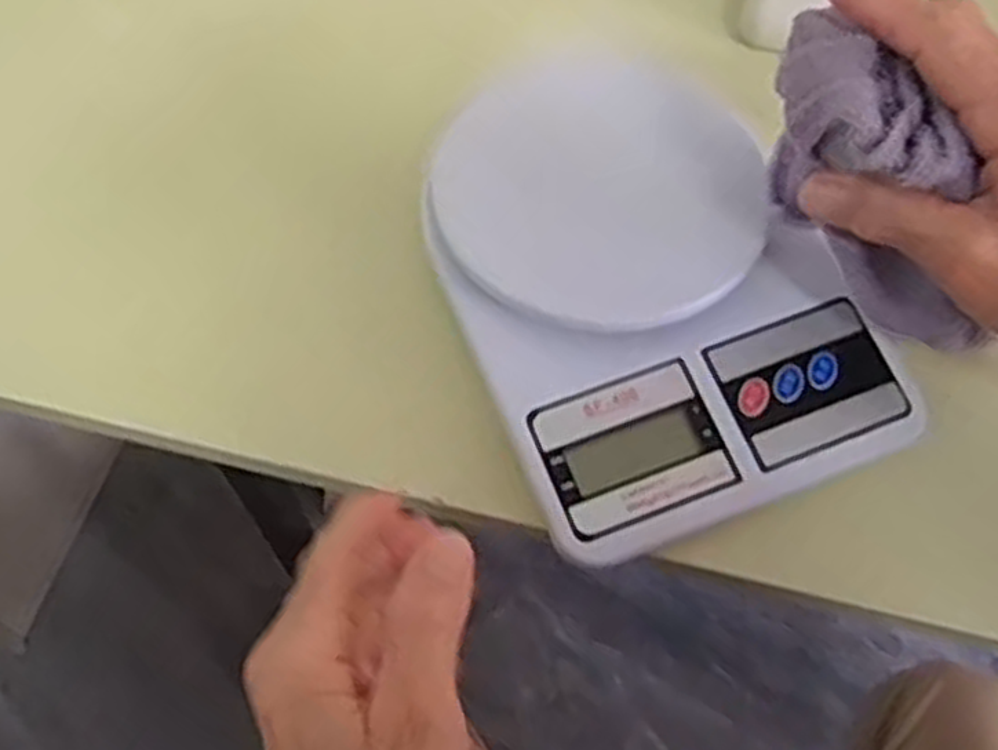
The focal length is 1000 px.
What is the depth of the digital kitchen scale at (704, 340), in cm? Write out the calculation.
Endpoints: (542, 58), (744, 513)
Physical span ≈ 20.7 cm
Apparent span = sqrt((744 - 542)^2 + (513 - 58)^2) = 498 px
Distance = focal length * physical span / apparent span = 1000 * 20.7 / 498 = 41.6 cm
